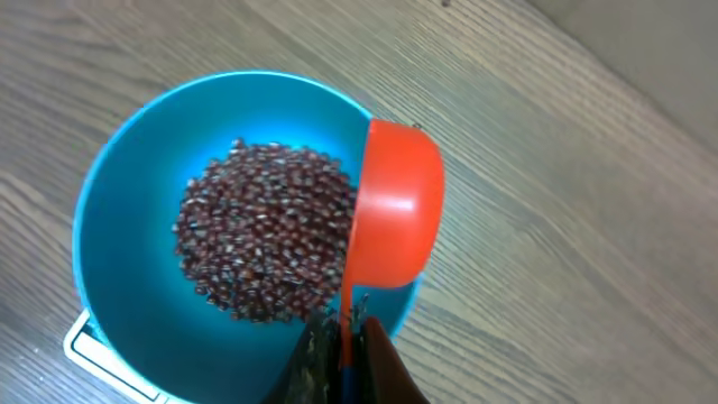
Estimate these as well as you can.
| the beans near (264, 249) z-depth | 225 millimeters |
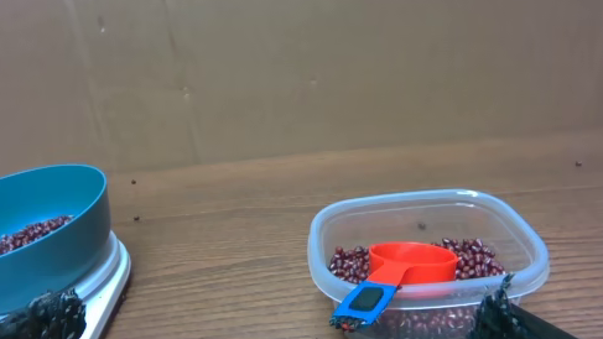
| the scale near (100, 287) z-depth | 346 millimeters |
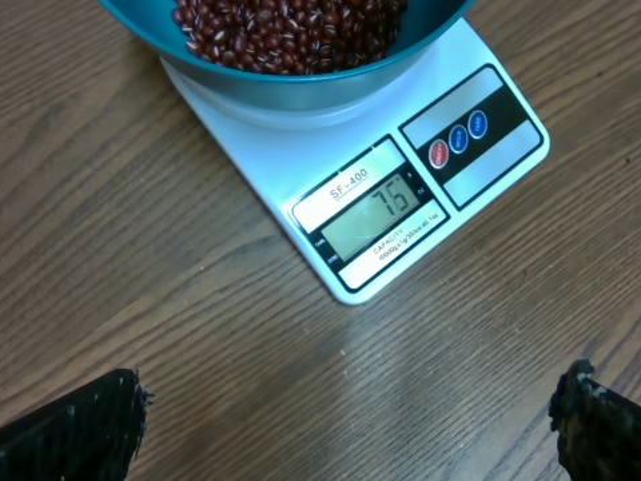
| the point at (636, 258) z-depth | 241 millimeters |
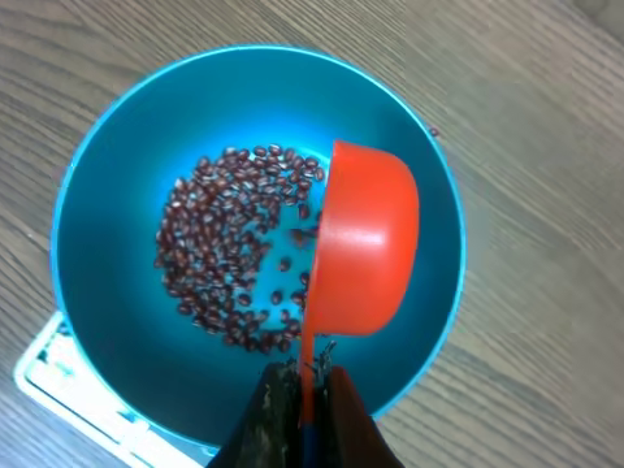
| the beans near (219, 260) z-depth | 227 millimeters |
